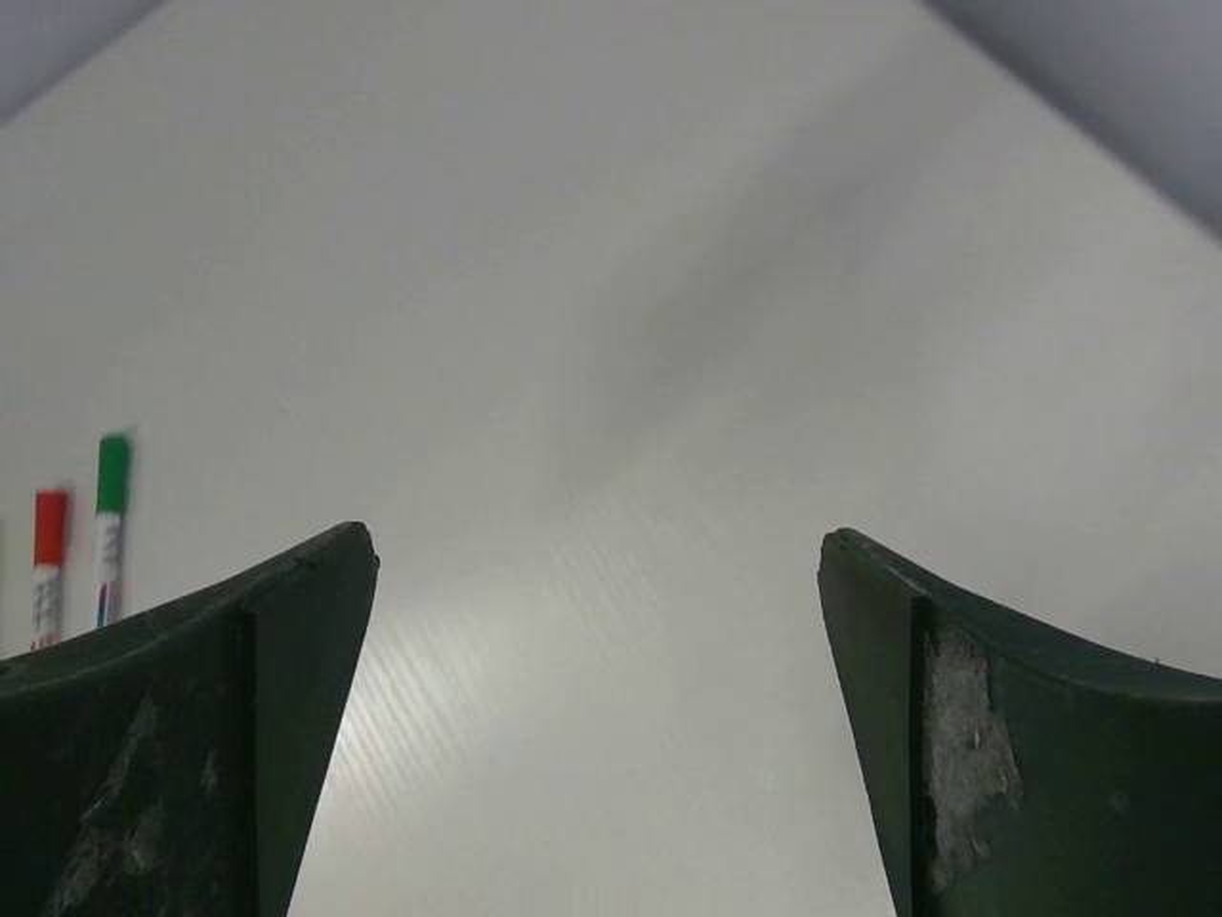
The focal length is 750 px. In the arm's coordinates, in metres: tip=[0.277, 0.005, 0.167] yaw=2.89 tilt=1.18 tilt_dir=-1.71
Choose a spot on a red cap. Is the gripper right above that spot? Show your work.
Red cap: at (48, 501)
Where the gripper would land: (717, 606)
Error right in the picture ≈ -0.334 m
Error up in the picture ≈ 0.055 m
Picture right, in the arm's axes = (cos(yaw), sin(yaw)) = (cos(2.89), sin(2.89)) = (-0.969, 0.249)
Picture up, in the arm's axes = (-sin(yaw), cos(yaw)) = (-0.249, -0.969)
Move = error right × picture right + error up × picture up = -0.334 × (-0.969, 0.249) + 0.055 × (-0.249, -0.969) = (0.310, -0.136) m
Goal = tip + move = (0.277, 0.005) + (0.310, -0.136) = (0.587, -0.131) m
Distance to move = √(0.310² + (-0.136)²) = 0.339 m
Lined up (within 0.02 m)? 0.339 ≥ 0.02, so no
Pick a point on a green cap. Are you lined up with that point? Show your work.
Green cap: at (117, 447)
Where the gripper would land: (717, 606)
Error right in the picture ≈ -0.303 m
Error up in the picture ≈ 0.082 m
Picture right, in the arm's axes = (cos(yaw), sin(yaw)) = (cos(2.89), sin(2.89)) = (-0.969, 0.249)
Picture up, in the arm's axes = (-sin(yaw), cos(yaw)) = (-0.249, -0.969)
Move = error right × picture right + error up × picture up = -0.303 × (-0.969, 0.249) + 0.082 × (-0.249, -0.969) = (0.273, -0.155) m
Goal = tip + move = (0.277, 0.005) + (0.273, -0.155) = (0.550, -0.150) m
Distance to move = √(0.273² + (-0.155)²) = 0.314 m
Lined up (within 0.02 m)? 0.314 ≥ 0.02, so no
